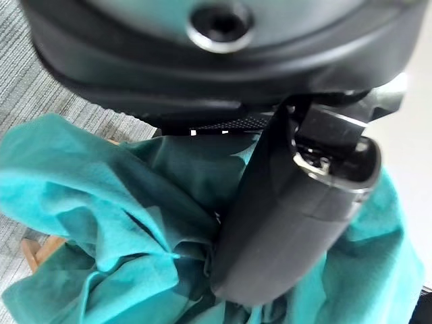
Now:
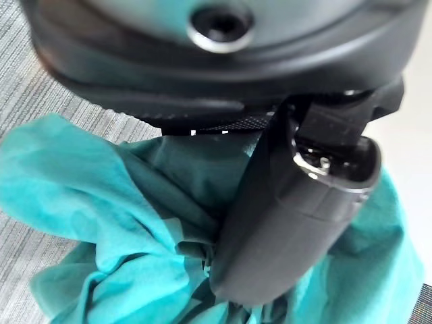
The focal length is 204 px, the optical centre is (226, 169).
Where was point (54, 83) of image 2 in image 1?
[8, 52]
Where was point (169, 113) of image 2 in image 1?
on the gripper
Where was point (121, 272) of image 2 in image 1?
moved
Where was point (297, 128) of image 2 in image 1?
on the gripper
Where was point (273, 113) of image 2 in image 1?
on the gripper
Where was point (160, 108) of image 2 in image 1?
on the gripper
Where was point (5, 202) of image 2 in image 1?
moved
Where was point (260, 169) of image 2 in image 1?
on the gripper
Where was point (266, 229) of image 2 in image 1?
on the gripper
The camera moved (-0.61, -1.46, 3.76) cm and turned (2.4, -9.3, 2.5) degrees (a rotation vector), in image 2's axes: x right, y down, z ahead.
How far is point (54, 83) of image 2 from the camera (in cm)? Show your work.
Same point in image 1: (8, 52)
Lens distortion: too large to triangulate
Depth by eye ≈ 50.0 cm
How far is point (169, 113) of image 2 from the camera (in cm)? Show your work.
Same point in image 1: it moves with the camera, so can't triangulate
Depth by eye ≈ 6.5 cm
